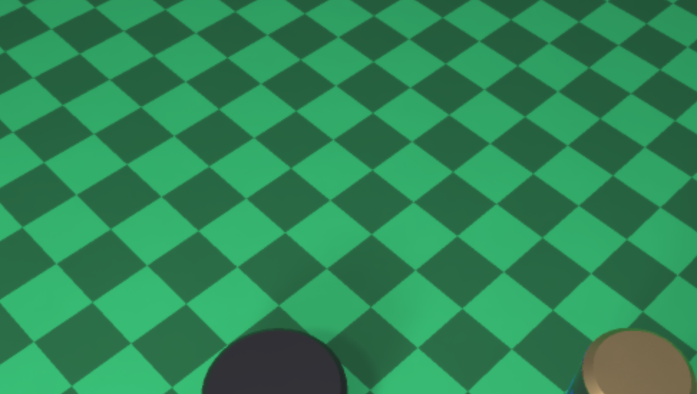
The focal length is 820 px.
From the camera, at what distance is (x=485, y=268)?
0.566m

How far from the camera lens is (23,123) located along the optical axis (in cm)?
65.6

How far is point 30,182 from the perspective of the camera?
617 millimetres

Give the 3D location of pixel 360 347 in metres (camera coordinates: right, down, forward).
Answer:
(0.008, 0.098, 0.526)

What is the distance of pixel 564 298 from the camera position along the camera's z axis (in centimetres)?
54.9

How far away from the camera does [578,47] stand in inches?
28.26

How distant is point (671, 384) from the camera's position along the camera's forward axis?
1.184ft

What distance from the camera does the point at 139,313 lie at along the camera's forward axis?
1.783ft

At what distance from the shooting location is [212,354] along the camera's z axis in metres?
0.523

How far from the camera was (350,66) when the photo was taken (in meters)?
0.701
